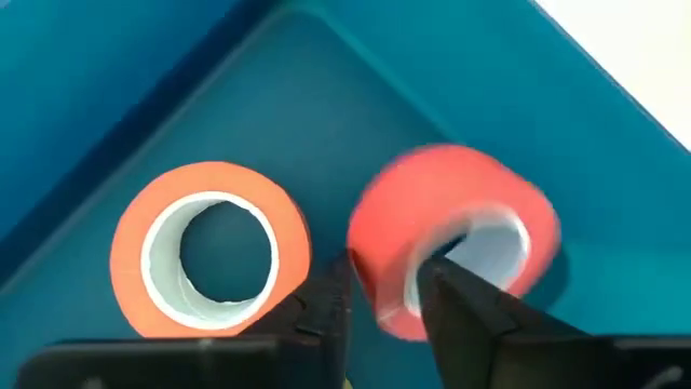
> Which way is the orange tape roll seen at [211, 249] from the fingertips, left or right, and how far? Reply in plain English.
It comes to 6.0 centimetres to the left.
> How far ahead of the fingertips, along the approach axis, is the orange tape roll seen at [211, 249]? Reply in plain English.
Around 1.7 centimetres to go.
